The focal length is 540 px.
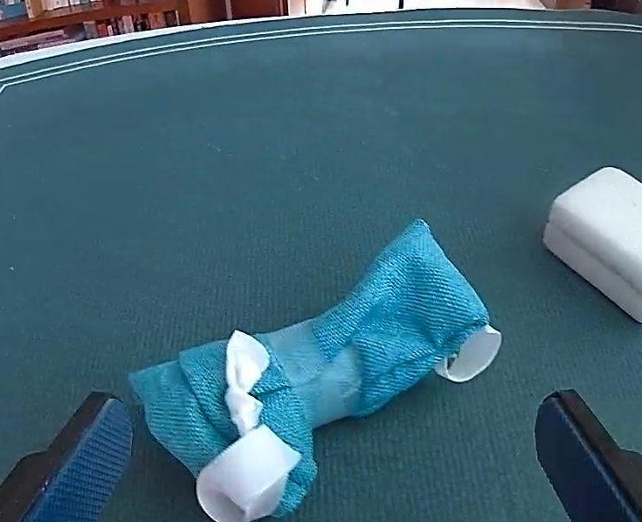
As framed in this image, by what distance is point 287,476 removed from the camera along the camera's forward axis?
12.5 cm

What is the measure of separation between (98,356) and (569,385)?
0.175m

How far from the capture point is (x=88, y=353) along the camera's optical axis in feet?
0.637

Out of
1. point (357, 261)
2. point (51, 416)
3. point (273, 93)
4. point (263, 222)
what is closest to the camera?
point (51, 416)

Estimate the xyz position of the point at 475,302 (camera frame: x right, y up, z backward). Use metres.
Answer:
(0.044, -0.012, -0.149)

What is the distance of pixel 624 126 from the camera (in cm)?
28.2

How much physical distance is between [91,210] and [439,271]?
0.600ft

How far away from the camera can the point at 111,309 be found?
8.23 inches

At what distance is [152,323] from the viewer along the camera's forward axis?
20.3 cm

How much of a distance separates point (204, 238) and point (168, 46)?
0.226m

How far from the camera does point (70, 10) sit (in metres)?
1.086

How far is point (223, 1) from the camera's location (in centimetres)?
118.6

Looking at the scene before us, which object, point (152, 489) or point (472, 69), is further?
point (472, 69)

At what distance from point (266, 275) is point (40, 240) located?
0.120 metres

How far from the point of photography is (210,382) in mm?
137

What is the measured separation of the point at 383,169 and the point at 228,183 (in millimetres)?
77

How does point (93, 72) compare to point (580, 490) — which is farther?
point (93, 72)

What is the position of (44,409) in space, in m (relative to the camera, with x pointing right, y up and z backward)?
(-0.103, -0.056, -0.177)

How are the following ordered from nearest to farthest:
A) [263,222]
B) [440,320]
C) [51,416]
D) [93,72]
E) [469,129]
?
[440,320] < [51,416] < [263,222] < [469,129] < [93,72]

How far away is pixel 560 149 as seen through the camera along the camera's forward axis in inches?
10.56

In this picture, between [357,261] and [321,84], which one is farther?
[321,84]

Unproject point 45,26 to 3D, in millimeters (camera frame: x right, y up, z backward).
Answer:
(-675, 562, -1098)

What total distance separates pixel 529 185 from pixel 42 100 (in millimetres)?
332
